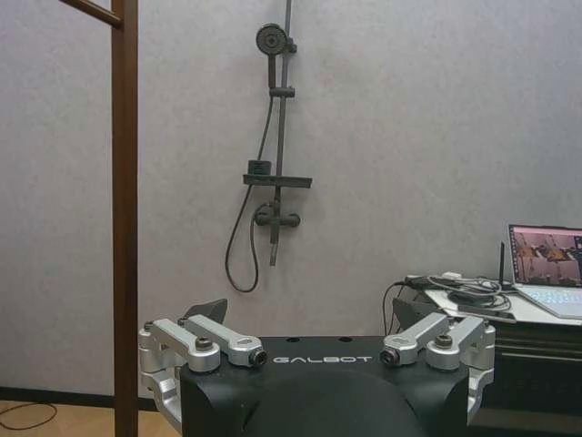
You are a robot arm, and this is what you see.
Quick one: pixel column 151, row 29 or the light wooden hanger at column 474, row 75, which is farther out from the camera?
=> I don't see the light wooden hanger anywhere in the frame.
So how far away from us is pixel column 387, row 104 in this picture?
=> Its depth is about 1.51 m.
Locate the rack post and estimate the distance from the camera (metres).
=> column 125, row 219, 0.77 m
